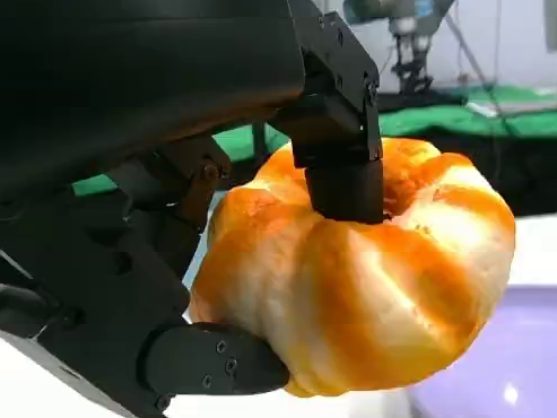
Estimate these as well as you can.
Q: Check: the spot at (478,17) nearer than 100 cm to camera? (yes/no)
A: no
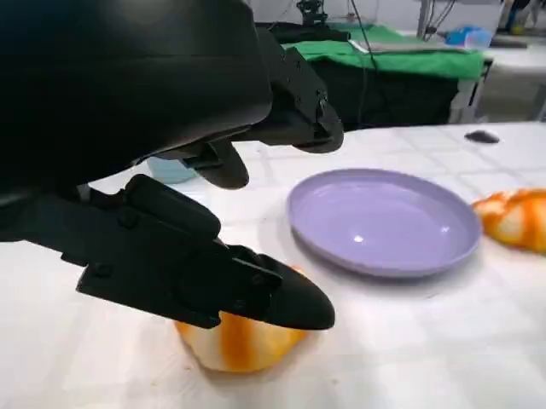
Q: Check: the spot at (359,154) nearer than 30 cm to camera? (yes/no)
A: no
